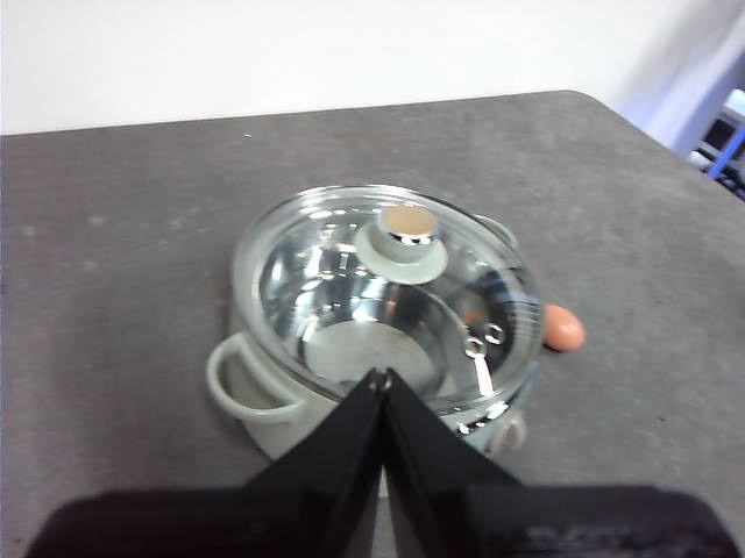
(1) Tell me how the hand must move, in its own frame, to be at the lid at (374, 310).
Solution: left 0.007 m, down 0.142 m, forward 0.368 m
